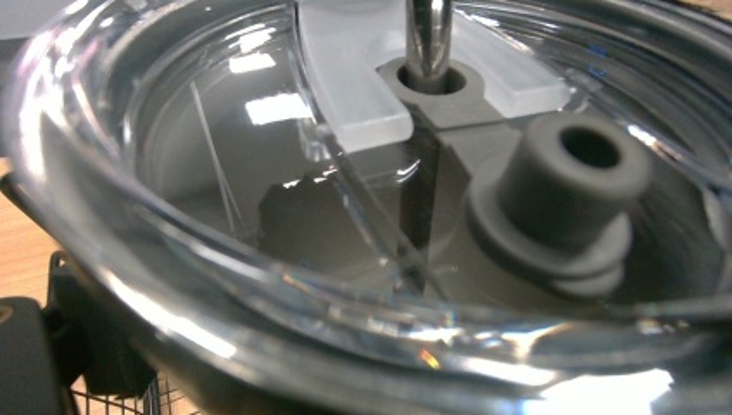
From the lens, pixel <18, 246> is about 219 millimeters away.
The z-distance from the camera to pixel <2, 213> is 231 millimeters.
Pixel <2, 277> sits 207 millimeters from the camera.
